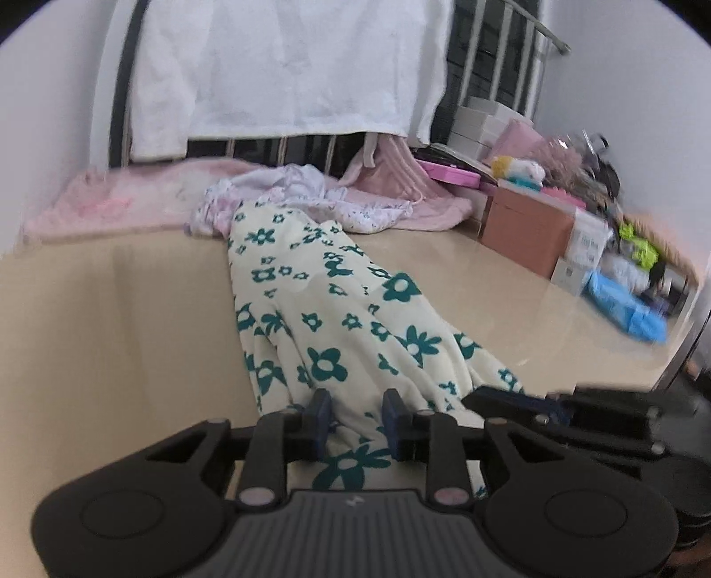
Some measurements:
Depth comparison between the glossy beige table at (111, 320) and the brown box at (525, 231): which is farther? -> brown box
For the log: distance between pixel (315, 217) and the glossy beige table at (111, 320) (centimeters)? Digits only. -> 31.5
What's the camera depth reading for pixel (315, 217) (centimeters)? Digits only. -> 45.1
What is the distance between the brown box at (525, 231) and pixel (491, 213), measured point to point (centimeters)? Digits only. -> 9.0
need distance pixel (395, 114) to pixel (245, 327)
Measure in centimeters. Digits only. -> 69.3
Which is at less depth: pixel (395, 114) or pixel (184, 395)? -> pixel (184, 395)
What's the z-distance of pixel (245, 327) from the camera (centimeters)? Digits only. -> 22.5
